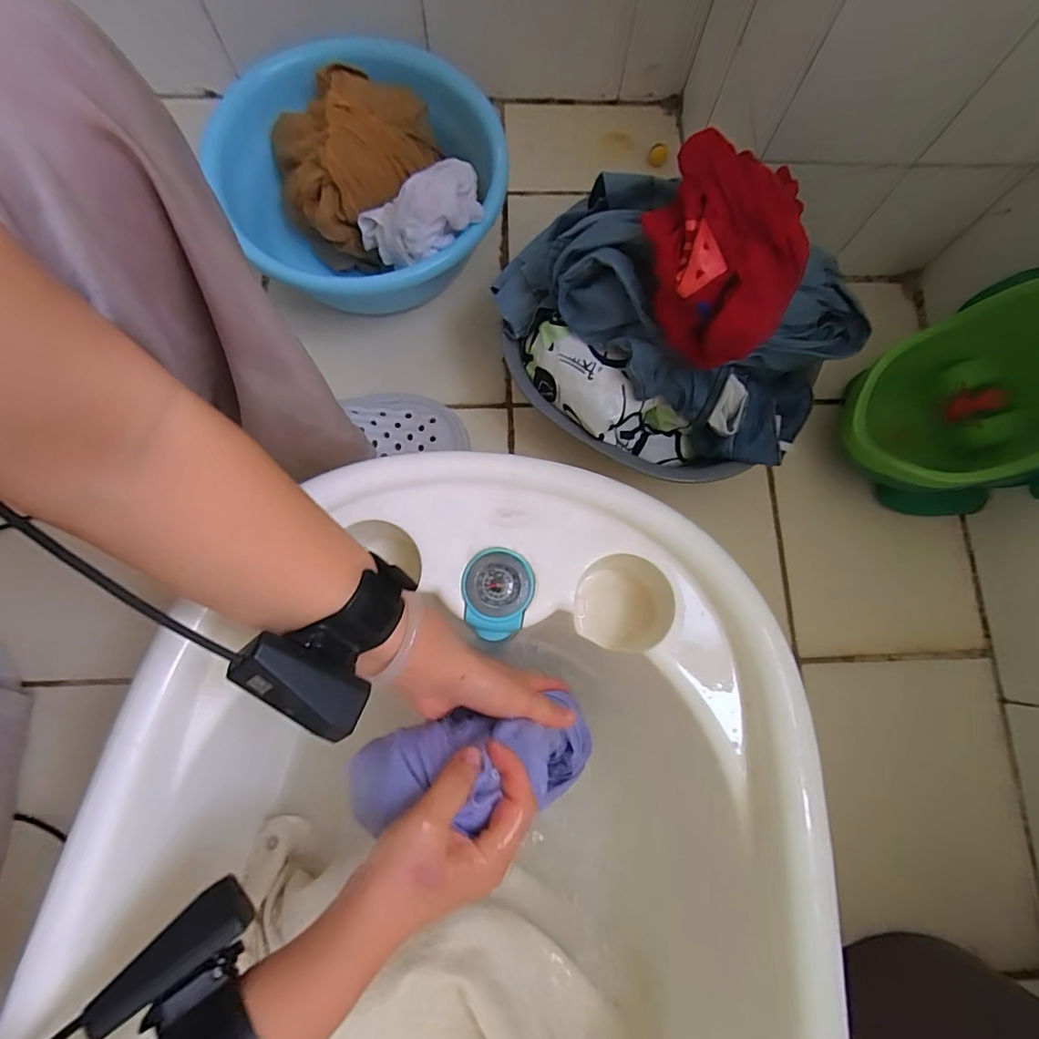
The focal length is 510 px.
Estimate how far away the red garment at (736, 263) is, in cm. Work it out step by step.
Edge pixels: (713, 127), (713, 368)
Physical size ≈ 17.6 cm
Size in the image = 368 - 127 = 241 px
Depth = focal length * physical size / size in the image = 510 * 17.6 / 241 = 37.2 cm
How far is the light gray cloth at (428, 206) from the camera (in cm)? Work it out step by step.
Edge pixels: (366, 251), (474, 170)
Physical size ≈ 13.9 cm
Size in the image = sqrt((474 - 366)^2 + (251 - 170)^2) = 135 px
Depth = focal length * physical size / size in the image = 510 * 13.9 / 135 = 52.5 cm
